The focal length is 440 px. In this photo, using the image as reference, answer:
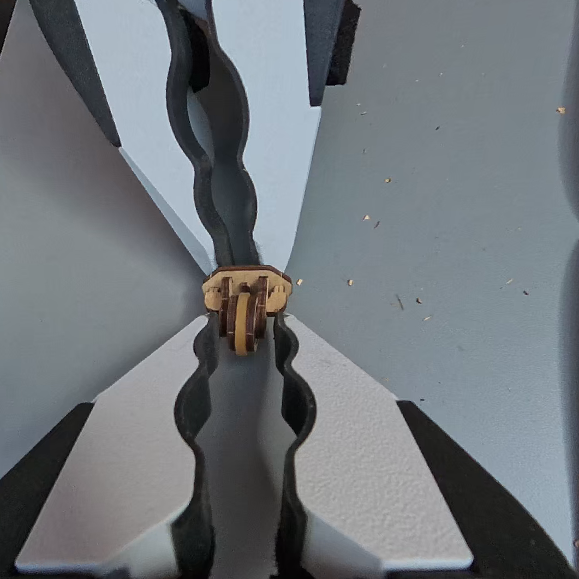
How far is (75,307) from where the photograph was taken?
178 millimetres

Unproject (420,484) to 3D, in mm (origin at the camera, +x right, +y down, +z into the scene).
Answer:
(22, 34, 73)

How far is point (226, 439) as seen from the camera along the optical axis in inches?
6.03

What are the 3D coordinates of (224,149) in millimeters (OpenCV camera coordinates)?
(-30, -58, 202)

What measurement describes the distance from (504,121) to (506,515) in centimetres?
16.9

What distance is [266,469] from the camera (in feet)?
0.486

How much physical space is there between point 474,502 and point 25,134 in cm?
24.1

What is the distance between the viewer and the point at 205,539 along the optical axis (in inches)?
2.84

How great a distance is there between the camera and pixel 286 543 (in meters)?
0.134

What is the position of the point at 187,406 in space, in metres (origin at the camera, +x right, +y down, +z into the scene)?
(-0.023, 0.027, 0.094)

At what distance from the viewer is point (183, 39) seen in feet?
0.465

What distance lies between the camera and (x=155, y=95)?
140 mm

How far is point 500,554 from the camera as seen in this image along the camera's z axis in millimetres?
63

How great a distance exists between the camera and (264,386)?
16.0 centimetres
